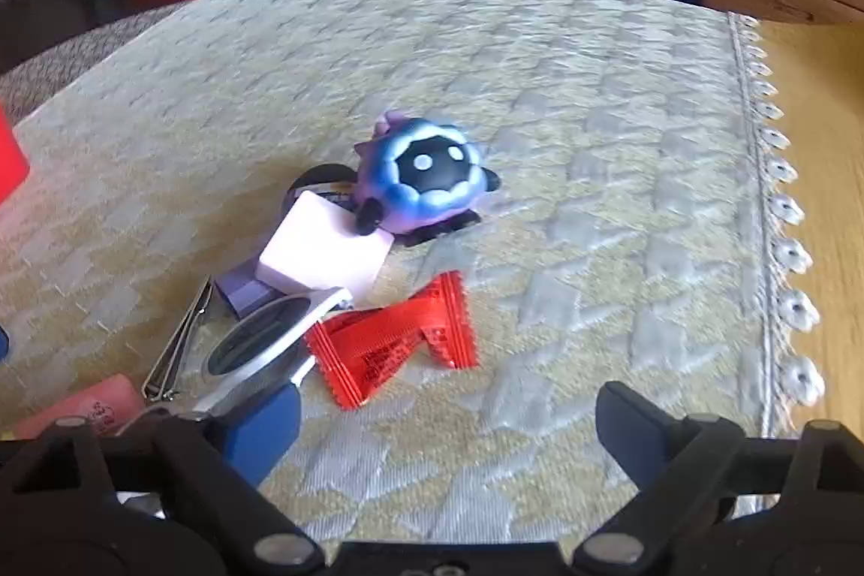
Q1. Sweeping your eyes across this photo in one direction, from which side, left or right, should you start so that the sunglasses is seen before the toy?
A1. left

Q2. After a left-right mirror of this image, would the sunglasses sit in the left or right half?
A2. right

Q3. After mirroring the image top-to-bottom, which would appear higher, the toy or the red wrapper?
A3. the red wrapper

